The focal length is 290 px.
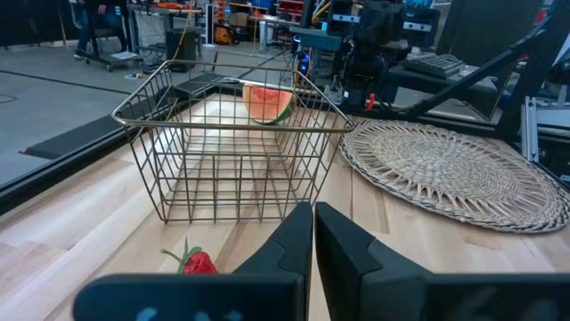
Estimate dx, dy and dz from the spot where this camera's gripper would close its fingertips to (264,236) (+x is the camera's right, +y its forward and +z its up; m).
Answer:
(-0.031, 0.161, -0.050)

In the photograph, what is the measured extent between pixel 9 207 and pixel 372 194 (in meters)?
0.379

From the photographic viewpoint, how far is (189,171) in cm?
34.1

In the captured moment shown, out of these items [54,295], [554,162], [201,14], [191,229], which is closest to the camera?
[54,295]

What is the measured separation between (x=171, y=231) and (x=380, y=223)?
21.6 centimetres

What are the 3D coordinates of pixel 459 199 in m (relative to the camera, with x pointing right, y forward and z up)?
(0.231, 0.385, -0.048)

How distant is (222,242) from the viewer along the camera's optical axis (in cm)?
25.7

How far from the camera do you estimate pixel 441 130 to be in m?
0.610

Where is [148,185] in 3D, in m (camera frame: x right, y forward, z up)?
(-0.148, 0.304, -0.023)

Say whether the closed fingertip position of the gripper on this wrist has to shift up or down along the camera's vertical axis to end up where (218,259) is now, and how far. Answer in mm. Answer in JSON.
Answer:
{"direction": "down", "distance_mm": 61}

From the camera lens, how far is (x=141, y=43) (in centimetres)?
336.2

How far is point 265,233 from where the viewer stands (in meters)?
0.274

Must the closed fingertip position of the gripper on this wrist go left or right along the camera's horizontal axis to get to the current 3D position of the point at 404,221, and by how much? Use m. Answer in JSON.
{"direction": "right", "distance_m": 0.123}

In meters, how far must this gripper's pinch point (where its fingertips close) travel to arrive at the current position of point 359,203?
0.249

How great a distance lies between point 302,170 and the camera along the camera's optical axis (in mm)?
380

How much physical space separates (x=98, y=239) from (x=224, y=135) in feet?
0.774

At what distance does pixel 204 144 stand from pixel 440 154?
391 mm

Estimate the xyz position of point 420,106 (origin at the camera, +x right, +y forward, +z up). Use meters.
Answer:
(0.302, 0.651, 0.129)

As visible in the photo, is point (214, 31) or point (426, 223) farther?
point (214, 31)

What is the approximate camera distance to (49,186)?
0.978 ft

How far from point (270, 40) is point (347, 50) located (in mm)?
3401

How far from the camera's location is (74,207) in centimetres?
26.9

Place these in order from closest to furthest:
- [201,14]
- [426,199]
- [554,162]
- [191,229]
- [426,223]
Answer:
[191,229] → [426,223] → [426,199] → [554,162] → [201,14]

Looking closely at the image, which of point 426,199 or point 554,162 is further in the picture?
point 554,162

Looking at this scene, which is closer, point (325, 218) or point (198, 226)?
point (325, 218)

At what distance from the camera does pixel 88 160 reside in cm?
34.3

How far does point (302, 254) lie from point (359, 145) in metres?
0.424
